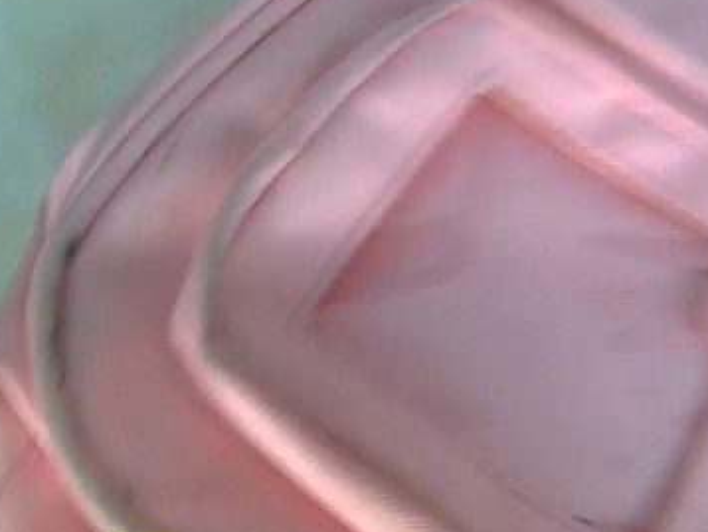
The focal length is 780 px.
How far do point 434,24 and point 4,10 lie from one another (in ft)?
0.471

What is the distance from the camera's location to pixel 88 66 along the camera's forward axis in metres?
0.240

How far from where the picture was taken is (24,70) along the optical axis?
23.5 centimetres

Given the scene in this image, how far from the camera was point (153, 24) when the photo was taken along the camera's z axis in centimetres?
25.0

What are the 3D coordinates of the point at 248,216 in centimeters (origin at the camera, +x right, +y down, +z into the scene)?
(-1.8, -0.8, 13.7)

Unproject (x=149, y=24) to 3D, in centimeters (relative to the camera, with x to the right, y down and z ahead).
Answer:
(-6.3, -7.4, 25.0)

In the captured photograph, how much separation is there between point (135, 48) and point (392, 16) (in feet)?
0.351

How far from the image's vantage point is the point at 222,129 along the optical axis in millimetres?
150

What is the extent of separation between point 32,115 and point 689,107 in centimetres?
17.6

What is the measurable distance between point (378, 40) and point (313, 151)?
3.3cm

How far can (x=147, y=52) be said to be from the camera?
0.246 m

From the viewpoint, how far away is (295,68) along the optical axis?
0.525 ft

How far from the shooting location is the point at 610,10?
0.178 m

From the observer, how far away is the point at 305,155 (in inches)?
5.68

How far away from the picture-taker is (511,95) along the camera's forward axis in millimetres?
161

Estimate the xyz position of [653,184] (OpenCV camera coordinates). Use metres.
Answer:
(0.061, -0.017, 0.155)

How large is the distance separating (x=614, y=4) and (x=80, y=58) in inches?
6.07

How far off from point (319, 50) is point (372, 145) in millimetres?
28
